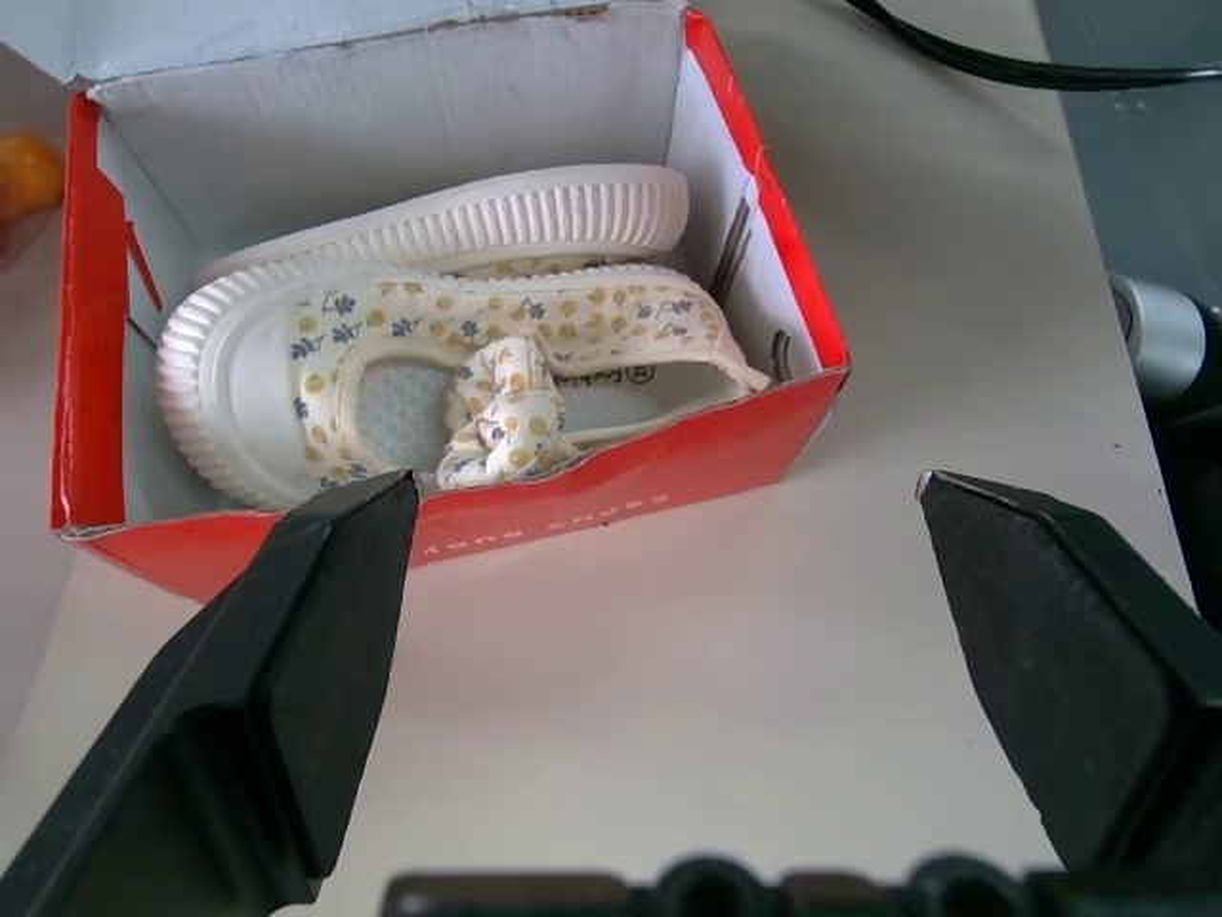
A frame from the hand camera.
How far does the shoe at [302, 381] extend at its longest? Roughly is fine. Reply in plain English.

The true length of the shoe at [302, 381], not its pixel size, is 16 cm.

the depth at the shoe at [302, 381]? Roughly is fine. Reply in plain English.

The camera sees the shoe at [302, 381] at a depth of 20 cm.

